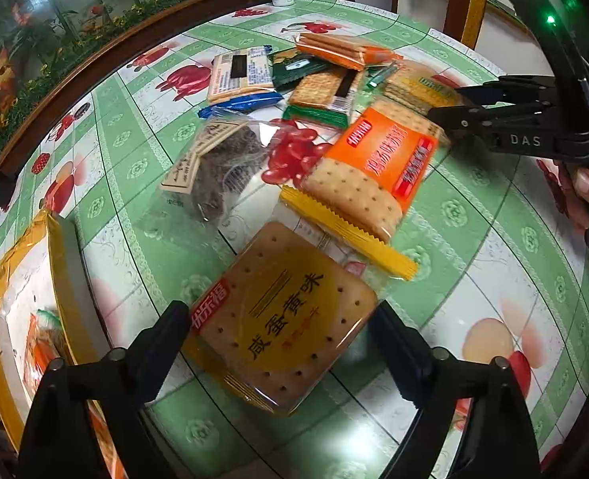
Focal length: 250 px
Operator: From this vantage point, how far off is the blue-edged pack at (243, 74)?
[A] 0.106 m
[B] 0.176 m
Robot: B
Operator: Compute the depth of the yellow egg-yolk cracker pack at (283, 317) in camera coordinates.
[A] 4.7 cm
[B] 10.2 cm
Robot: B
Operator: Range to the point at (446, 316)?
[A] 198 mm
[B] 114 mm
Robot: B
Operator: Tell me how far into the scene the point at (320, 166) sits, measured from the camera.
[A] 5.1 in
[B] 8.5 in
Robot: A
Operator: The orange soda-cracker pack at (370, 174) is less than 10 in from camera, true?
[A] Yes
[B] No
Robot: A
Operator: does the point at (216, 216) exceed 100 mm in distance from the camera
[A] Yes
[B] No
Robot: A
